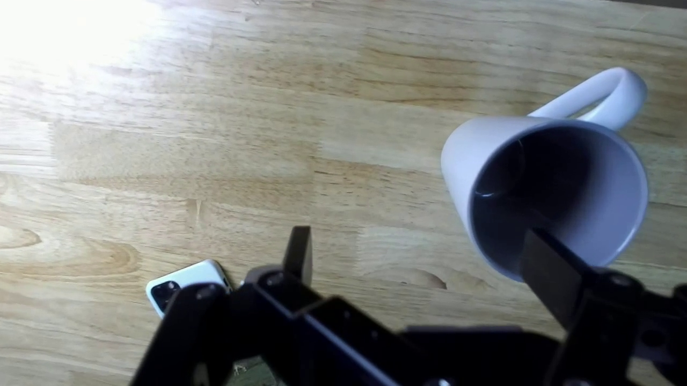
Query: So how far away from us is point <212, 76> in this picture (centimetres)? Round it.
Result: 31 cm
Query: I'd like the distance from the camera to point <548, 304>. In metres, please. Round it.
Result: 0.14 m
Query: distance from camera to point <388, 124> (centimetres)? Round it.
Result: 31 cm
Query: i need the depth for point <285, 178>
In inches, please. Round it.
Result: 13 in
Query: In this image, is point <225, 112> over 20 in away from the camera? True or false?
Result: false
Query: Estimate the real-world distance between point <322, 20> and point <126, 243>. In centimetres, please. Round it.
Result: 26 cm
